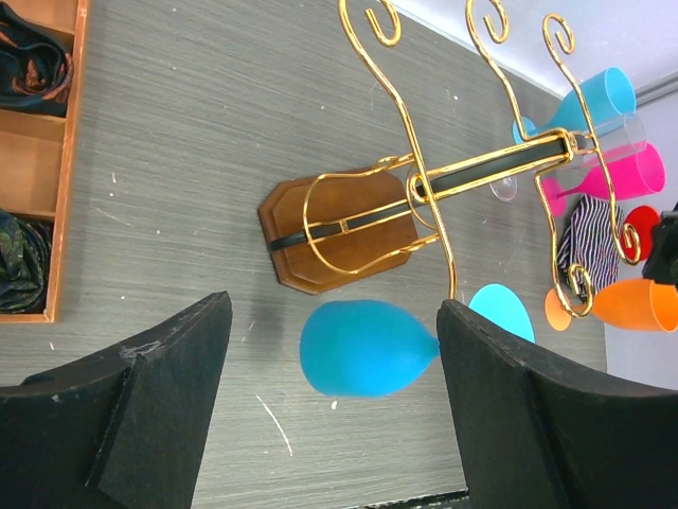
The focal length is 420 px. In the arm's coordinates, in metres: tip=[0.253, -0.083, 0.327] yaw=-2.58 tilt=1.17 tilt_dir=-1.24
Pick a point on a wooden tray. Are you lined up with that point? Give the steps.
Wooden tray: pixel (38, 143)
Going straight down, the gripper lands at: (184, 332)
Offset right in the image ≈ -0.146 m
Offset up in the image ≈ 0.165 m
Image right, in the arm's axes = (cos(yaw), sin(yaw)) = (cos(-2.58), sin(-2.58)) = (-0.846, -0.533)
Image up, in the arm's axes = (-sin(yaw), cos(yaw)) = (0.533, -0.846)
Move = offset right × image right + offset up × image up = -0.146 × (-0.846, -0.533) + 0.165 × (0.533, -0.846) = (0.211, -0.062) m
New position = tip + move = (0.253, -0.083) + (0.211, -0.062) = (0.464, -0.145) m
Distance to move = √(0.211² + (-0.062)²) = 0.220 m
Lined up (within 0.02 m)? 0.220 ≥ 0.02, so no
